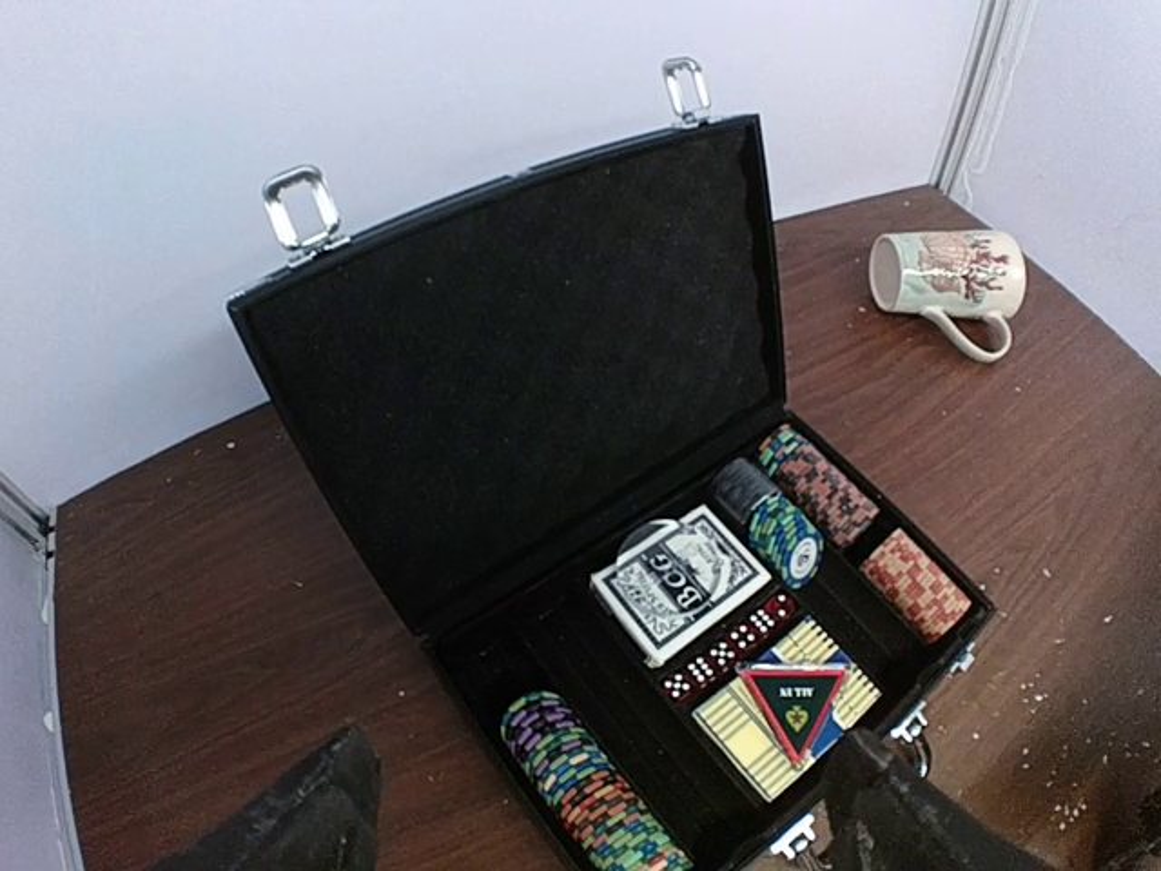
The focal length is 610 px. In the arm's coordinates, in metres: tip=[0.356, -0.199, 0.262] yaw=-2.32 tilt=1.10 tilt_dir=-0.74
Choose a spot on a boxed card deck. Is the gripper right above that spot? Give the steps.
Boxed card deck: at (681, 581)
Going straight down, the gripper lands at: (603, 834)
Error right in the picture ≈ 0.043 m
Error up in the picture ≈ 0.143 m
Picture right, in the arm's axes = (cos(yaw), sin(yaw)) = (cos(-2.32), sin(-2.32)) = (-0.681, -0.732)
Picture up, in the arm's axes = (-sin(yaw), cos(yaw)) = (0.732, -0.681)
Move = error right × picture right + error up × picture up = 0.043 × (-0.681, -0.732) + 0.143 × (0.732, -0.681) = (0.075, -0.129) m
New position = tip + move = (0.356, -0.199) + (0.075, -0.129) = (0.431, -0.328) m
Distance to move = √(0.075² + (-0.129)²) = 0.149 m
Lined up (within 0.02 m)? 0.149 ≥ 0.02, so no
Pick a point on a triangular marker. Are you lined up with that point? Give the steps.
Triangular marker: at (797, 697)
Going straight down, the gripper lands at: (603, 834)
Error right in the picture ≈ 0.105 m
Error up in the picture ≈ 0.070 m
Picture right, in the arm's axes = (cos(yaw), sin(yaw)) = (cos(-2.32), sin(-2.32)) = (-0.681, -0.732)
Picture up, in the arm's axes = (-sin(yaw), cos(yaw)) = (0.732, -0.681)
Move = error right × picture right + error up × picture up = 0.105 × (-0.681, -0.732) + 0.070 × (0.732, -0.681) = (-0.020, -0.125) m
New position = tip + move = (0.356, -0.199) + (-0.020, -0.125) = (0.336, -0.324) m
Distance to move = √((-0.020)² + (-0.125)²) = 0.127 m
Lined up (within 0.02 m)? 0.127 ≥ 0.02, so no
